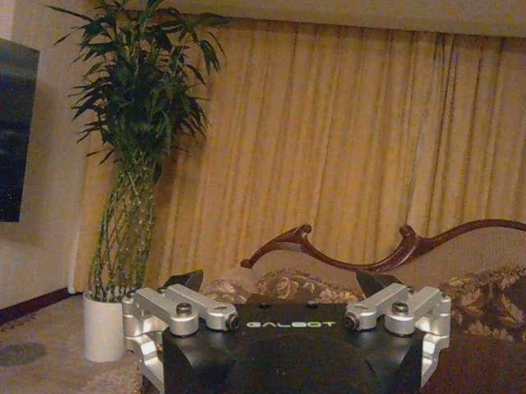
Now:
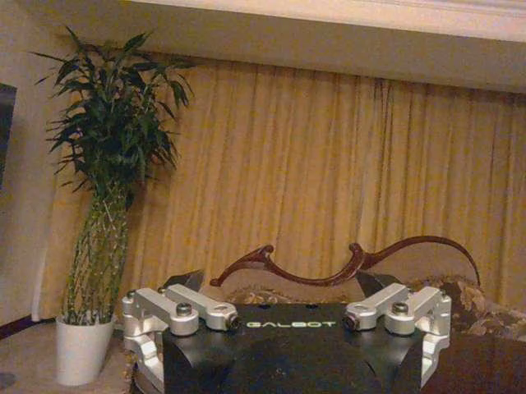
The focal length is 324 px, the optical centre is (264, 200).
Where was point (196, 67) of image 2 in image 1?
[229, 25]
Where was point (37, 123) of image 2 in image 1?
[66, 92]
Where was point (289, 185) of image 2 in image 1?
[331, 159]
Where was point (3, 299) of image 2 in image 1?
[39, 270]
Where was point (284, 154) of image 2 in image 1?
[326, 124]
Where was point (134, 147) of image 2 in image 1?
[160, 114]
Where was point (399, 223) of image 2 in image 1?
[459, 204]
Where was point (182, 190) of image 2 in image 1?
[214, 163]
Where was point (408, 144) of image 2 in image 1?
[474, 112]
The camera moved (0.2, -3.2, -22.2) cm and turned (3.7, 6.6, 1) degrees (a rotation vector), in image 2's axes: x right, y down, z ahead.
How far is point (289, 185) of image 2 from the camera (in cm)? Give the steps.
In image 1: (331, 159)
Lens distortion: small
Without the rotation = (331, 159) rotated by (-3.7, -6.6, -1) degrees = (292, 180)
Shift in y = 180 - 185 = -5 px, too small to triangulate
Estimated depth ~ 263.8 cm
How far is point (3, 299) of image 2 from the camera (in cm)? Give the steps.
In image 1: (39, 270)
Lens distortion: small
Without the rotation = (39, 270) rotated by (-3.7, -6.6, -1) degrees = (-25, 305)
Shift in x = -25 - 3 = -28 px
Pixels from centre = -25 - 264 = -289 px
Depth = (focal length * move right - pixels from centre * move ahead) / shift = (324 * 0.2 - (-289) * (-22.2)) / (-28) = (64.8 - 6415.8) / (-28) = -6351 / (-28) = 226.8 cm
